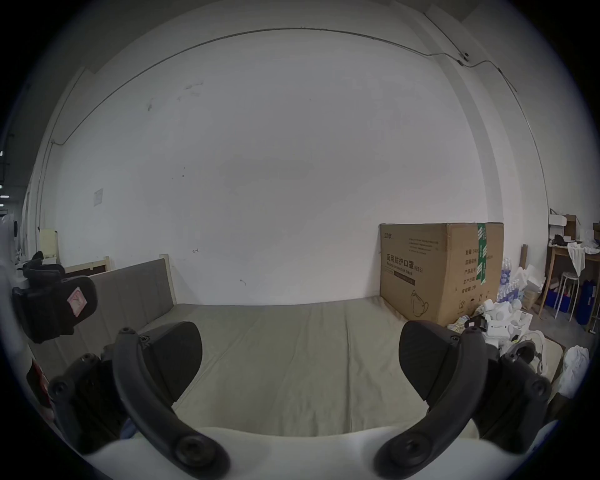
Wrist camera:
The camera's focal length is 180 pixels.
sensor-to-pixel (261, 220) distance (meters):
1.077
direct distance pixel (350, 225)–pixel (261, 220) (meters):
0.557
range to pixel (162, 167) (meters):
1.025
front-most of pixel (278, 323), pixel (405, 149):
pixel (278, 323)
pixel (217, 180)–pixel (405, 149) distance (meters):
1.364
